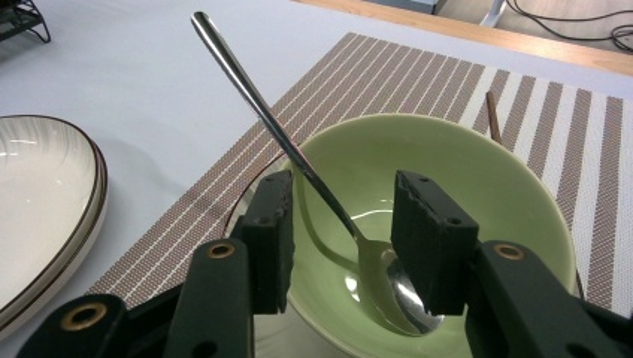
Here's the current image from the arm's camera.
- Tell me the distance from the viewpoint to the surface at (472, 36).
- 0.38 m.
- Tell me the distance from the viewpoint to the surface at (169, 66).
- 0.35 m.
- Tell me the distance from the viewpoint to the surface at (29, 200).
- 0.23 m.
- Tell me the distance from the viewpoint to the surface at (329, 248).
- 0.18 m.
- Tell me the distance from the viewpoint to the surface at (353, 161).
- 0.18 m.
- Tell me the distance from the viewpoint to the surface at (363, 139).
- 0.18 m.
